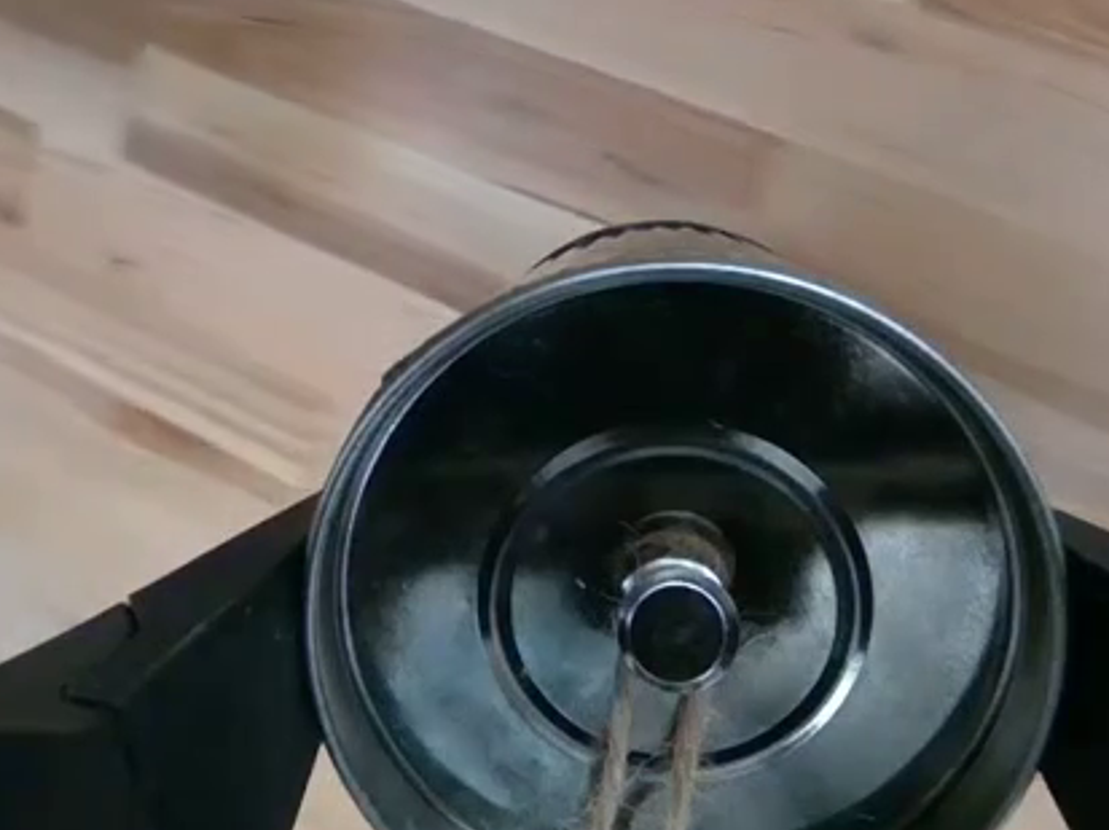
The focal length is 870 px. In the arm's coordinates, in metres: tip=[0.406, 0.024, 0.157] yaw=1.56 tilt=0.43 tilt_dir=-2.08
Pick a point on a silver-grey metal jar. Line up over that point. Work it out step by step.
Silver-grey metal jar: at (678, 382)
Going straight down, the gripper lands at: (673, 521)
Offset right in the image: about 0.006 m
Offset up in the image: about 0.021 m
Image right, in the arm's axes = (cos(yaw), sin(yaw)) = (cos(1.56), sin(1.56)) = (0.011, 1.000)
Image up, in the arm's axes = (-sin(yaw), cos(yaw)) = (-1.000, 0.011)
Move = offset right * image right + offset up * image up = 0.006 * (0.011, 1.000) + 0.021 * (-1.000, 0.011) = (-0.021, 0.006) m
Target = tip + move = (0.406, 0.024) + (-0.021, 0.006) = (0.385, 0.030) m
Distance to move = sqrt((-0.021)^2 + 0.006^2) = 0.022 m
Lined up already (within 0.02 m)? 0.022 >= 0.02, so no
